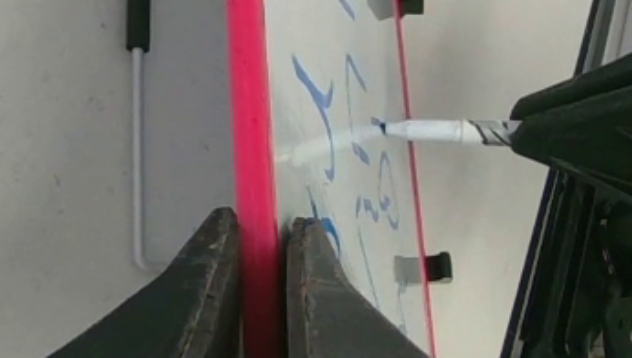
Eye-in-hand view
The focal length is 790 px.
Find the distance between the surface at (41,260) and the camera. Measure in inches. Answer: 11.6
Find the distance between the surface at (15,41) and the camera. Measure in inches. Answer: 11.9
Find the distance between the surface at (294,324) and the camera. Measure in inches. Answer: 3.8
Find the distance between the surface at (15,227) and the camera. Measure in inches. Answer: 11.4
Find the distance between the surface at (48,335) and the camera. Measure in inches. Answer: 11.5
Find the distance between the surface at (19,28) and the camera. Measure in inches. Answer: 11.9
